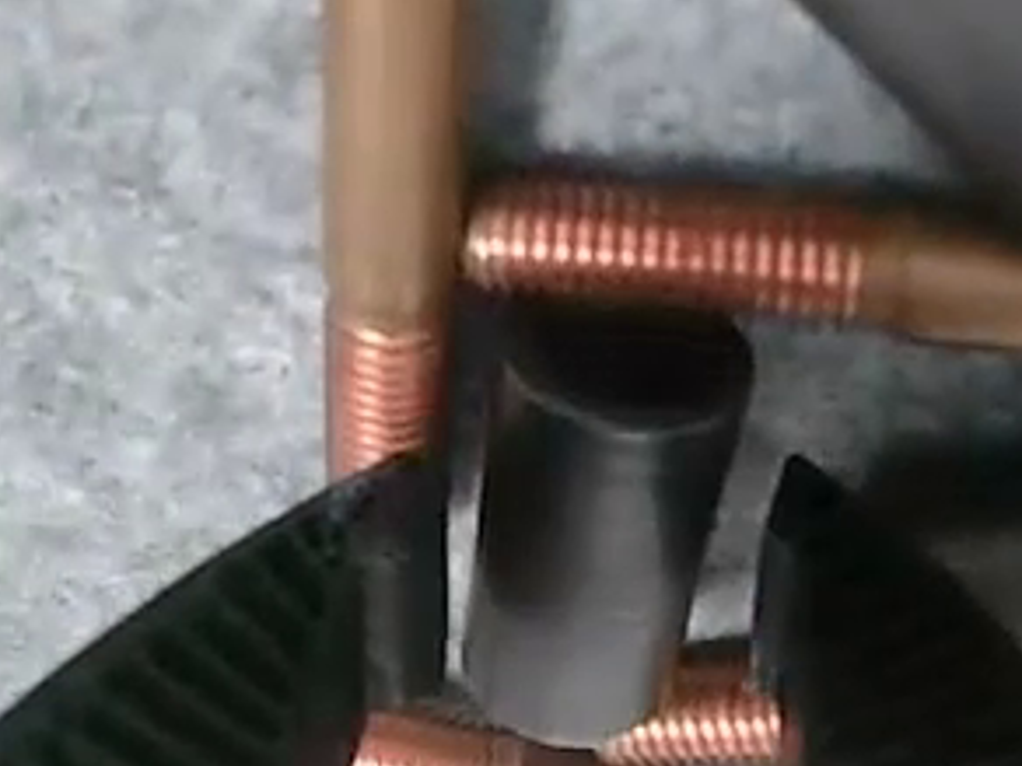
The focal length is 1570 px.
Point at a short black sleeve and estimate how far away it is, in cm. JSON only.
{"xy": [607, 522], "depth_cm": 10.7}
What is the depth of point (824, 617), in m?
0.103
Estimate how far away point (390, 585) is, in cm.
11.5
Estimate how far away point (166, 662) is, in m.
0.101
